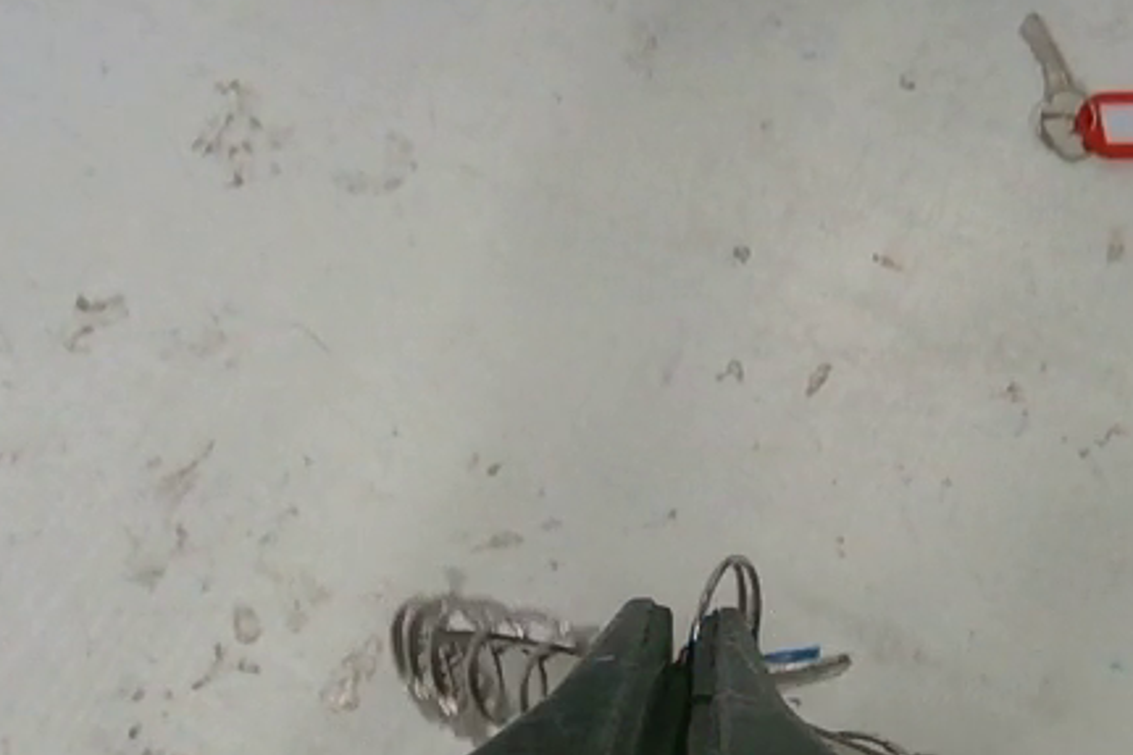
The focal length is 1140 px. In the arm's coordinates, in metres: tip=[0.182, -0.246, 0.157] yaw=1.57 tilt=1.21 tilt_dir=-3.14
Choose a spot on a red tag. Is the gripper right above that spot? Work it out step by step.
Red tag: pixel (1131, 122)
Where the gripper would land: (709, 750)
Gap right in the picture ≈ 0.124 m
Gap up in the picture ≈ 0.185 m
Picture right, in the arm's axes = (cos(yaw), sin(yaw)) = (cos(1.57), sin(1.57)) = (0.001, 1.000)
Picture up, in the arm's axes = (-sin(yaw), cos(yaw)) = (-1.000, 0.001)
Move = gap right · picture right + gap up · picture up = 0.124 · (0.001, 1.000) + 0.185 · (-1.000, 0.001) = (-0.185, 0.124) m
Goal = tip + move = (0.182, -0.246) + (-0.185, 0.124) = (-0.003, -0.122) m
Length of the move = √((-0.185)² + 0.124²) = 0.223 m
Lined up (within 0.02 m)? 0.223 ≥ 0.02, so no
